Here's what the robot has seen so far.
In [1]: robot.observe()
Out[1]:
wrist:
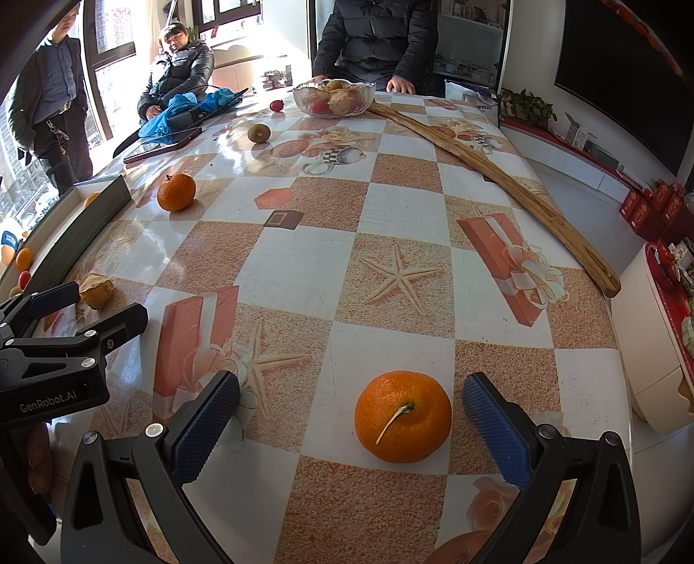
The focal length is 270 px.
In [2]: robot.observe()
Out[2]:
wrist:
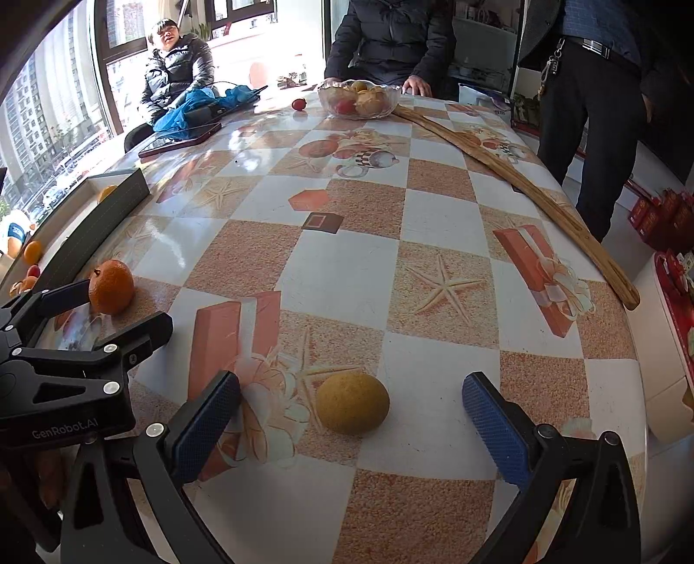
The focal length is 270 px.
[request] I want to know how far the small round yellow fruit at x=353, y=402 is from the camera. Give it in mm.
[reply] ~89 millimeters
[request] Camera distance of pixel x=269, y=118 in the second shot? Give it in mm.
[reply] ~345 millimeters
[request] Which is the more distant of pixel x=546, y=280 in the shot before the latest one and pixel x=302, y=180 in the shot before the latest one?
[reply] Pixel x=302, y=180 in the shot before the latest one
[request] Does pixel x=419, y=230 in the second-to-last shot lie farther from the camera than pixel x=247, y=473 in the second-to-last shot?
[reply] Yes
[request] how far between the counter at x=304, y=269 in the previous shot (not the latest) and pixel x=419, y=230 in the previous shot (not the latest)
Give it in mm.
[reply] ~81 millimeters
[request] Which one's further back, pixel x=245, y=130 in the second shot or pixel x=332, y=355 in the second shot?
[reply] Pixel x=245, y=130 in the second shot
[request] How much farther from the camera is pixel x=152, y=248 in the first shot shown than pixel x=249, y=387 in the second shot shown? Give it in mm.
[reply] 55 millimeters
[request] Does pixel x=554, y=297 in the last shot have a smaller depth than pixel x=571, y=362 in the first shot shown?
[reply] No
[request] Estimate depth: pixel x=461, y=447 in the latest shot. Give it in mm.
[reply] ~95 millimeters
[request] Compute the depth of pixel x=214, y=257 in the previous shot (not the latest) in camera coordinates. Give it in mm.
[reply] ~159 millimeters
